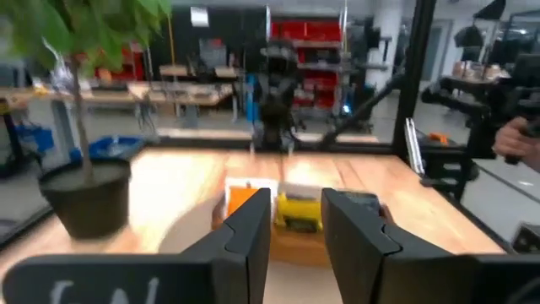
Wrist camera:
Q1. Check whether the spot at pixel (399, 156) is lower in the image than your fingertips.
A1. no

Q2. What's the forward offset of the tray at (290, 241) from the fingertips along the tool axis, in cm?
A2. 20.1

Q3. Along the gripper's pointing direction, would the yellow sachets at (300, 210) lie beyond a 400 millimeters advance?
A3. no

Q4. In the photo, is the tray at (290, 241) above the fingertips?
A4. no

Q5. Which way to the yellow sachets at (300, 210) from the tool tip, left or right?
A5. right

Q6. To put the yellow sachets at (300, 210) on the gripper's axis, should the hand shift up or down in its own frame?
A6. down

